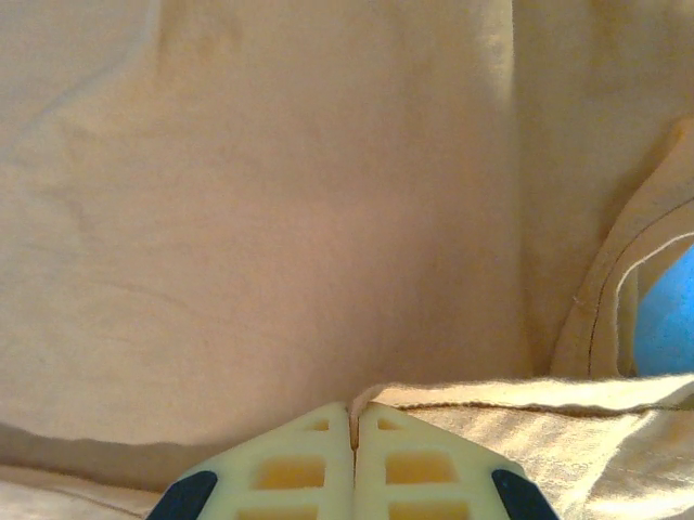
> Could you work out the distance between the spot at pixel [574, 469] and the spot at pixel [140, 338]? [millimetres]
194
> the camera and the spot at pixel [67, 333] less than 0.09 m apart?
no
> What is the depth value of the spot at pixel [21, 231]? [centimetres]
22.4
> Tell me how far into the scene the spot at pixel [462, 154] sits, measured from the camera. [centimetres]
16.7
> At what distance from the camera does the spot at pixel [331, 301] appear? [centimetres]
18.4
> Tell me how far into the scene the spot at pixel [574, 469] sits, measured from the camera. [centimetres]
14.3
